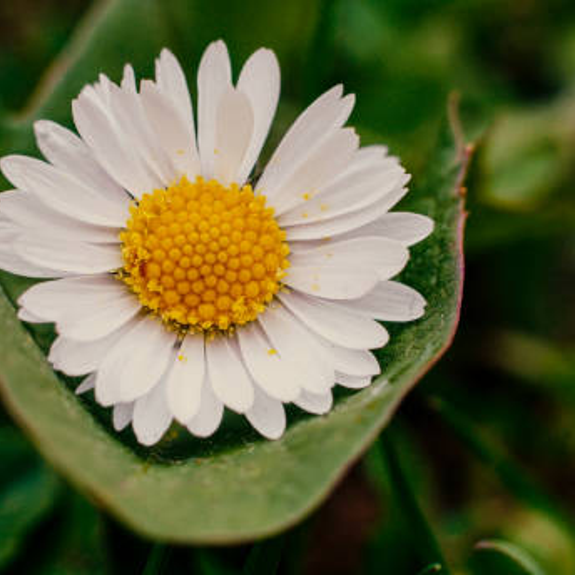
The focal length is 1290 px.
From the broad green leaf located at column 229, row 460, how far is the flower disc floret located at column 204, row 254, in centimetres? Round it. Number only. 1
